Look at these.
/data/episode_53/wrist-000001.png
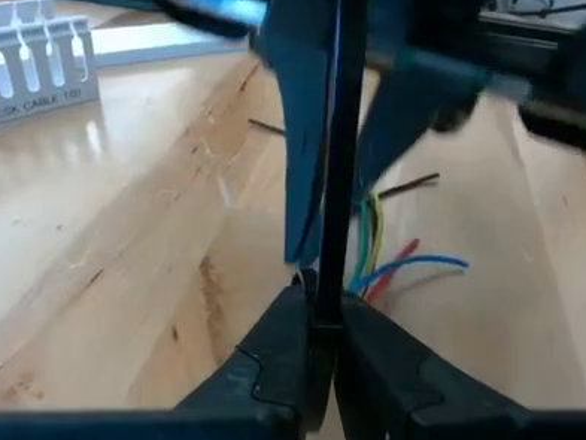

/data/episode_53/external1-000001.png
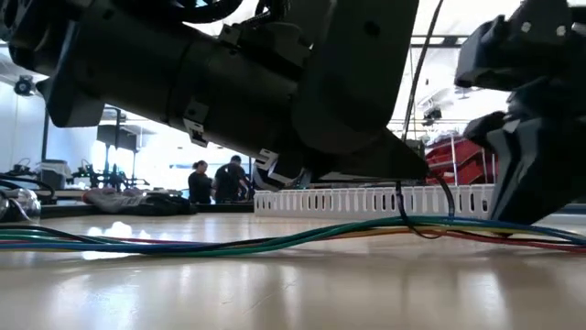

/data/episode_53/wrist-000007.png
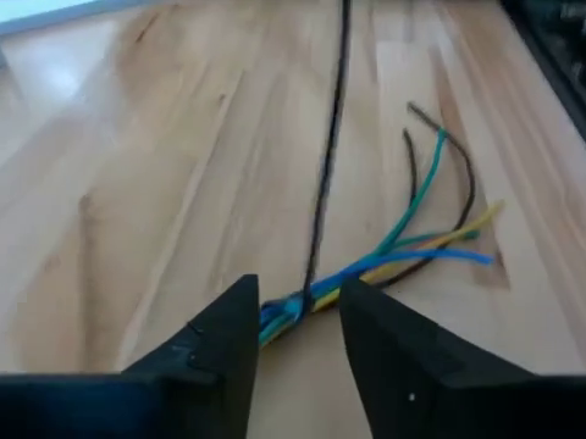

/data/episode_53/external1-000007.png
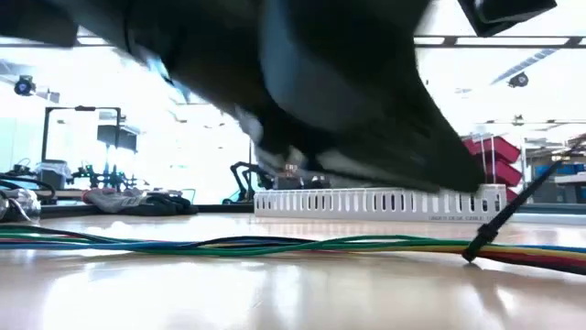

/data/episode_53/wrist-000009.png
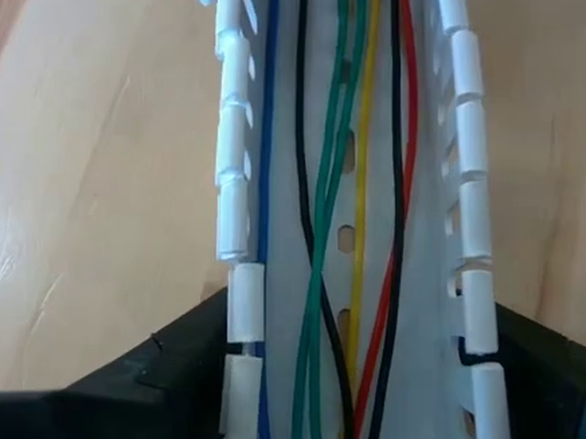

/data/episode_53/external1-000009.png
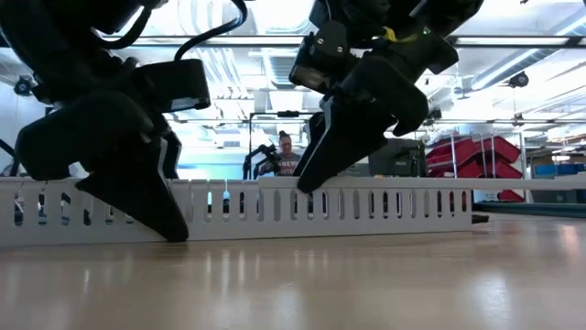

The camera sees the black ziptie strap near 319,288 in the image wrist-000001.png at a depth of 4in.
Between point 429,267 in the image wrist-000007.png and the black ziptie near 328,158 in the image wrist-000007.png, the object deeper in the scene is the black ziptie near 328,158 in the image wrist-000007.png.
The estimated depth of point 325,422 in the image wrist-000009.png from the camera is 4in.
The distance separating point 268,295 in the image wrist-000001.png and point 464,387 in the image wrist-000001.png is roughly 5in.
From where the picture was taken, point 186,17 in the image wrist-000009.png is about 5in away.
